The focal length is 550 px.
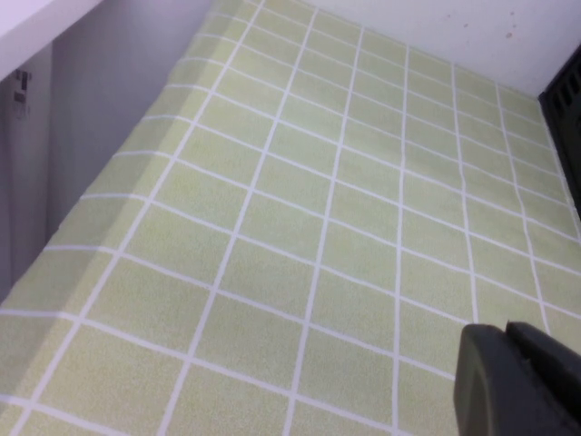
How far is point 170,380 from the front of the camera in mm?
224

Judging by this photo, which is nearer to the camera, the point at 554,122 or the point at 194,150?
the point at 194,150

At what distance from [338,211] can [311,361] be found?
110 mm

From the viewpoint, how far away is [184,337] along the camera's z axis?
240 mm

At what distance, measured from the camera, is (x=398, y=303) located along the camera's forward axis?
0.298 meters

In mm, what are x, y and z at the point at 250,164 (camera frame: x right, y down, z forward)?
(-26, -36, 338)

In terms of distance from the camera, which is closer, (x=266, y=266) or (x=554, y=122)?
(x=266, y=266)

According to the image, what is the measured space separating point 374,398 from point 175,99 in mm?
227

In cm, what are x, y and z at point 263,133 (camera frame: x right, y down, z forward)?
(-1.9, -6.0, 36.6)

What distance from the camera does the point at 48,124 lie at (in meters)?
0.622

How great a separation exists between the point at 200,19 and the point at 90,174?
0.880ft

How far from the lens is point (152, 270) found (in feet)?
0.848

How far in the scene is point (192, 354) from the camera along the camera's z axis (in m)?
0.235

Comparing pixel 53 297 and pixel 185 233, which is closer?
pixel 53 297

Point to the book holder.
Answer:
(568, 99)

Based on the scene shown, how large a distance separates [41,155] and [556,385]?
0.644 meters

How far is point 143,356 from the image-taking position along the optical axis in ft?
0.746

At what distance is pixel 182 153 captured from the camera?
12.72 inches
